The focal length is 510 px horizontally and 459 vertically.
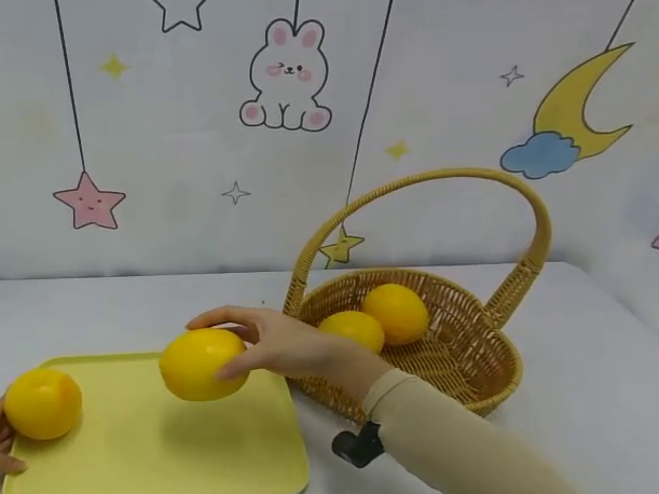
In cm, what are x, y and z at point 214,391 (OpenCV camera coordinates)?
(-10.0, 14.4, 43.6)

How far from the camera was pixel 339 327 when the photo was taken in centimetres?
61.3

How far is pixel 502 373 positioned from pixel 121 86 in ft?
1.889

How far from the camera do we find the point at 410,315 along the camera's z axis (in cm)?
66.4

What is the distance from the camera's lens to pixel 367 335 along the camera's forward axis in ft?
2.033

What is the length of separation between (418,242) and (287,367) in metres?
0.497

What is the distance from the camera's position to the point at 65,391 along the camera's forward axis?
454 mm

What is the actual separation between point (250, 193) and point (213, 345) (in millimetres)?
345

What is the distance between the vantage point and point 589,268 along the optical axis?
0.924 meters

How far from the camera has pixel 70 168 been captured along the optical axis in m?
0.642

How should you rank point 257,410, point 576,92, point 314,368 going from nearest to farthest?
point 314,368
point 257,410
point 576,92

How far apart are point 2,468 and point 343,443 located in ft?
1.099

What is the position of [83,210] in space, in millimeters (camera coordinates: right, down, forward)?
(-346, -62, 677)

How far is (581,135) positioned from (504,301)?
0.340 metres

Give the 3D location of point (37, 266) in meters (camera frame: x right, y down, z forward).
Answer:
(-0.438, 0.028, 0.697)

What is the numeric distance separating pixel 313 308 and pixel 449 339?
7.30 inches

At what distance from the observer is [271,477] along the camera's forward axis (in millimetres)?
489

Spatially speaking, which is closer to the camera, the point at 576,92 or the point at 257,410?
the point at 257,410

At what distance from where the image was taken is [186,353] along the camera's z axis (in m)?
0.446

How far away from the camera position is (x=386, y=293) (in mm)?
679

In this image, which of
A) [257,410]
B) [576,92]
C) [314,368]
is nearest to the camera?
[314,368]
